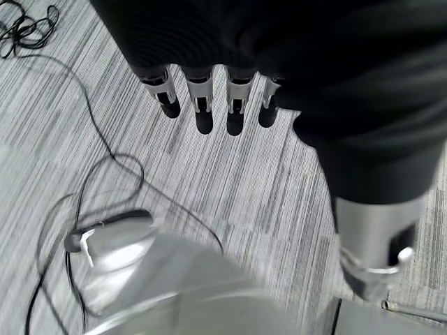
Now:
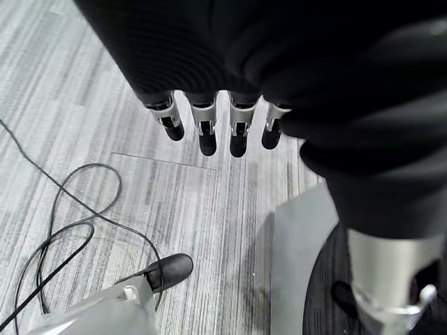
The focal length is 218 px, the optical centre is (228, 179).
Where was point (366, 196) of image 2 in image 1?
on the gripper
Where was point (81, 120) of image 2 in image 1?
[165, 183]
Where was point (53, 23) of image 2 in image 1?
hidden
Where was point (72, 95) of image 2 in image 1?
[160, 156]
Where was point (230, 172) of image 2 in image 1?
[299, 259]
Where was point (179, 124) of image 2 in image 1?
moved
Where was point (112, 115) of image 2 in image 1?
[193, 181]
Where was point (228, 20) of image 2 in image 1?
on the gripper
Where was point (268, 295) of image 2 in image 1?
out of view
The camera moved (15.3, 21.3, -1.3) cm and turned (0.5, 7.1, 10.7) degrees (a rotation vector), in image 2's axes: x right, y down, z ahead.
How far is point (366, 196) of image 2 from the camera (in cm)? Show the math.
Same point in image 1: it moves with the camera, so can't triangulate
Depth by eye ≈ 6.1 cm
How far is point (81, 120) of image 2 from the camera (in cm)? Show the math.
Same point in image 1: (165, 183)
Lens distortion: small
With the camera's turn undone = (165, 183) rotated by (-0.5, -7.1, -10.7) degrees = (137, 200)
Parallax in y = 200 - 120 = 80 px
Pixels from centre = 200 - 179 = 21 px
Depth = (focal length × move down - pixels from centre × move ahead) / parallax = (218 × 21.3 - 21 × (-1.3)) / 80 = (4643.4 - (-27.3)) / 80 = 4670.7 / 80 = 58.4 cm
